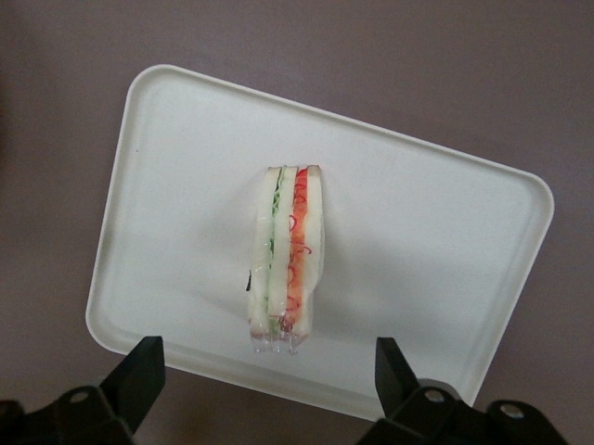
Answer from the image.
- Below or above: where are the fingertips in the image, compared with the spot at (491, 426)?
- Above
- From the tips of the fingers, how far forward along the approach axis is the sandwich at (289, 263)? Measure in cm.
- 9.4 centimeters
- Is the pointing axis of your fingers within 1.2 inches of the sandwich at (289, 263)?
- Yes
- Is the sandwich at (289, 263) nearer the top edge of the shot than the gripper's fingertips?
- Yes
